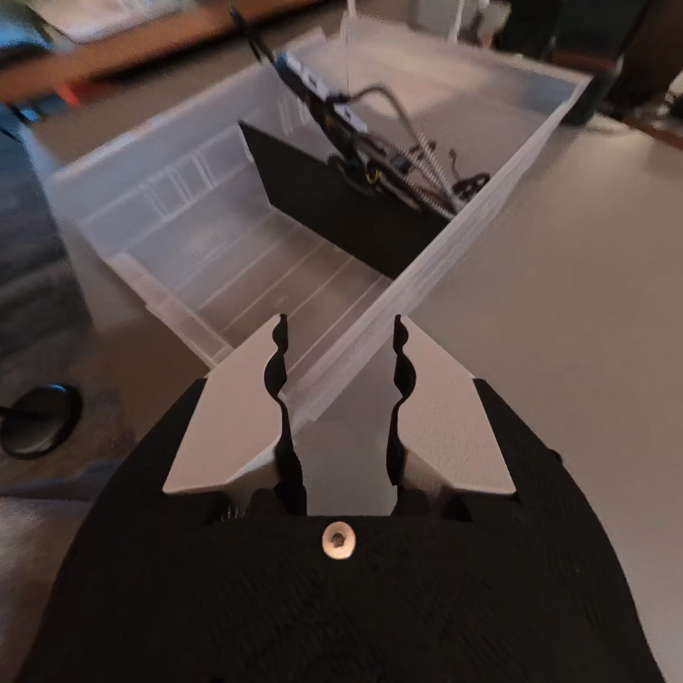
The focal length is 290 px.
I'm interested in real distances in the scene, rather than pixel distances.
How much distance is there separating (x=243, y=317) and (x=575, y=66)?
0.419 metres

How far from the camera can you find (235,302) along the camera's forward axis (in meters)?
0.252

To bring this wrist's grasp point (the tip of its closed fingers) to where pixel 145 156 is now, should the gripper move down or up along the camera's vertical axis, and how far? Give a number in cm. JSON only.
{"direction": "up", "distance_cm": 12.8}

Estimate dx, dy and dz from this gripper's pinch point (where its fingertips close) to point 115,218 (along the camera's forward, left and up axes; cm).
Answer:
(7.6, 18.1, 8.4)

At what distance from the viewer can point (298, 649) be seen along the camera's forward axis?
39 mm

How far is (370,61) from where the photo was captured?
28.9 cm

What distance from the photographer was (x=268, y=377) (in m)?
0.096

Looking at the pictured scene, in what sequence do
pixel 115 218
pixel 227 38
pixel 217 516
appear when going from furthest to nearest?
pixel 227 38 > pixel 115 218 > pixel 217 516

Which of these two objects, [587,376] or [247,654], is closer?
[247,654]

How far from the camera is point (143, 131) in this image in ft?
0.690

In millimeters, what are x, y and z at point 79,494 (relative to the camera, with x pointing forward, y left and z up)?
(223, 203, -119)

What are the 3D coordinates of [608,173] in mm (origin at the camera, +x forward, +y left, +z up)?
(295, -275, 173)

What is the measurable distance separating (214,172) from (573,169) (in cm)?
36.3

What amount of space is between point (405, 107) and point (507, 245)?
0.196m

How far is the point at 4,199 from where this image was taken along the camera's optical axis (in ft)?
5.017

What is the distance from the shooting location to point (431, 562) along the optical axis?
47mm

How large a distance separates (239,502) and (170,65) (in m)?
0.675

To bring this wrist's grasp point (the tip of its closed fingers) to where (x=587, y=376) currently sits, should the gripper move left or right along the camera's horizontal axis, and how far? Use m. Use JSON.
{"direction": "right", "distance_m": 0.176}

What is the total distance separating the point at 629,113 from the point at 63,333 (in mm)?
1647

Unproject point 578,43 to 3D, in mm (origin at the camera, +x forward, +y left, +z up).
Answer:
(312, -258, 325)

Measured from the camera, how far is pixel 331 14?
51.3 cm

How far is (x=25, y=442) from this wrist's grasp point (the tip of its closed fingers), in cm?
128.1

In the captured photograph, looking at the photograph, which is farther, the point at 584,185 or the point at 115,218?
the point at 584,185

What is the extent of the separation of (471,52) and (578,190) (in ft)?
0.545

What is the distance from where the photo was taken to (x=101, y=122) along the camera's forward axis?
401 mm

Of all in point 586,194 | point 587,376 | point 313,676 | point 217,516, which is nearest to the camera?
point 313,676

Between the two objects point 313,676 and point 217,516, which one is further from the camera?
point 217,516
